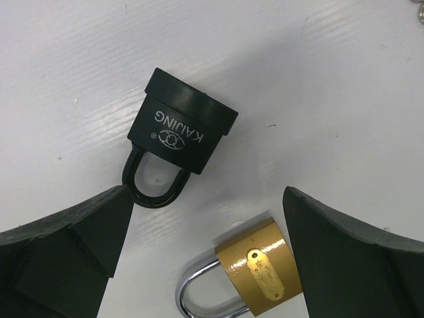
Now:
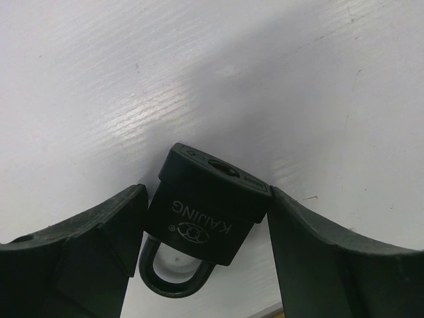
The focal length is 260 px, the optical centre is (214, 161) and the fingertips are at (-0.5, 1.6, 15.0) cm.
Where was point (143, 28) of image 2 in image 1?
out of view
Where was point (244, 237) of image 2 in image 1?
[214, 147]
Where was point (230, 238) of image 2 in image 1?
[202, 147]
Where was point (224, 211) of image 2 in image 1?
[197, 120]
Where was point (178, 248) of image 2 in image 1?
[158, 154]
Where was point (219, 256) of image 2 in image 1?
[193, 164]
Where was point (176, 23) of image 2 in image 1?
out of view
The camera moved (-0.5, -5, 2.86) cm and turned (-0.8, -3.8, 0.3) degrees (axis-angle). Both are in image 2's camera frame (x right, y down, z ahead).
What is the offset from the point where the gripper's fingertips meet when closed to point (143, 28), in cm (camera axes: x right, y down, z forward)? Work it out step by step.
In image 1: out of view, so can't triangulate
Estimated depth ≈ 13.1 cm
Right of the camera = (x - centre x) * depth / focal length = (143 - 214) * 13.1 / 260 = -3.6 cm
Down from the camera = (y - centre y) * depth / focal length = (28 - 161) * 13.1 / 260 = -6.7 cm
Offset = (right, down, depth) - fingertips = (-3.6, -6.7, 13.1) - (-0.5, 1.6, 15.0) = (-3.1, -8.3, -1.9) cm
Would the fingertips close on that exact spot? no
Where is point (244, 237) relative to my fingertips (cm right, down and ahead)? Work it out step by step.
In image 1: (214, 147)
Lens distortion: small
Corrected for the turn = (214, 147) rotated by (0.8, 3.8, -0.3) degrees = (231, 143)
Parallax in y = 143 - 237 = -94 px
Pixels from centre = 143 - 161 = -18 px
Depth = (focal length * move down - pixels from centre * move ahead) / parallax = (260 * (-5) - (-18) * 2.86) / (-94) = (-1300 - (-51.48)) / (-94) = -1248.52 / (-94) = 13.3 cm
Right of the camera = (x - centre x) * depth / focal length = (244 - 214) * 13.3 / 260 = 1.5 cm
Down from the camera = (y - centre y) * depth / focal length = (237 - 161) * 13.3 / 260 = 3.9 cm
Offset = (right, down, depth) - fingertips = (1.5, 3.9, 13.3) - (-0.5, 1.6, 15.0) = (2.0, 2.3, -1.7) cm
Would the fingertips close on that exact spot? maybe
